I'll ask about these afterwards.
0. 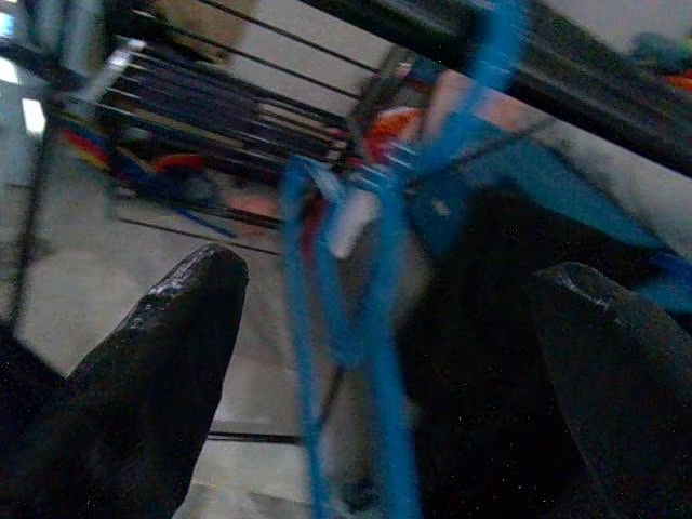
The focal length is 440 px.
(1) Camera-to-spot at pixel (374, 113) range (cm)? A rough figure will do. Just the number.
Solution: 94
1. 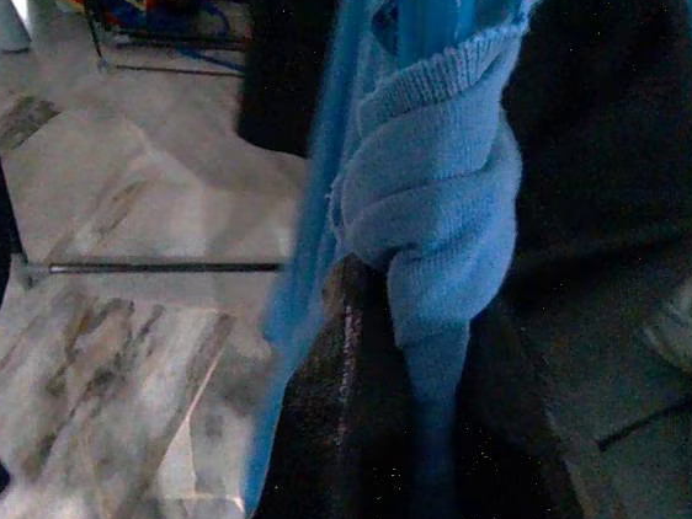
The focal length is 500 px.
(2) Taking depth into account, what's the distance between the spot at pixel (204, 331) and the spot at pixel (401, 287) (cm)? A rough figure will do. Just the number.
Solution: 83
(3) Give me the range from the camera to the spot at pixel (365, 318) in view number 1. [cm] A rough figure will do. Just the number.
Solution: 6
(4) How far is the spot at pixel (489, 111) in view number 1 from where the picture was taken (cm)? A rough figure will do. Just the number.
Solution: 6
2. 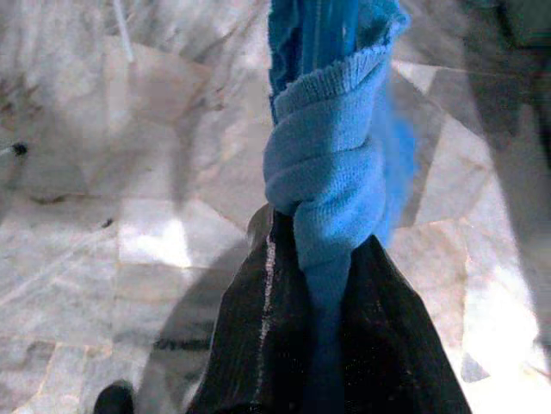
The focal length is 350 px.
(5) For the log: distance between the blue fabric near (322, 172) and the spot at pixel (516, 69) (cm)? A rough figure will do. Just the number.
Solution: 110
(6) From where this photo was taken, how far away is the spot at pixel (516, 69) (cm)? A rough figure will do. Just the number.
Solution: 90
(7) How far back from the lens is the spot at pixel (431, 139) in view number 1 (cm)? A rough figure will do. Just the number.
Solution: 6
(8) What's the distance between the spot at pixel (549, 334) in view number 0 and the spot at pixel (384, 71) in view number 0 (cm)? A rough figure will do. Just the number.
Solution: 90
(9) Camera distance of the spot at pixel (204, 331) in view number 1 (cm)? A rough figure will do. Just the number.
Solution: 85
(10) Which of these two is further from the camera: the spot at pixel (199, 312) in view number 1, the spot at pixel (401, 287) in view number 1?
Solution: spot at pixel (199, 312) in view number 1
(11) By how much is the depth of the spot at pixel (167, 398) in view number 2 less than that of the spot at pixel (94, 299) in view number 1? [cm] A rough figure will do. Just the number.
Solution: 21
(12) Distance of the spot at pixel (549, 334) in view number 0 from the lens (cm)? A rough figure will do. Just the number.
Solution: 9
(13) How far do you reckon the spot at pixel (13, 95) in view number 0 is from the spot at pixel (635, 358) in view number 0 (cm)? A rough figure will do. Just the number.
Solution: 122
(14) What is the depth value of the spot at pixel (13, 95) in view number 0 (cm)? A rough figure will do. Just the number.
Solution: 94
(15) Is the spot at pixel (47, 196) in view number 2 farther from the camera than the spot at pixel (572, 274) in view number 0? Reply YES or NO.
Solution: YES
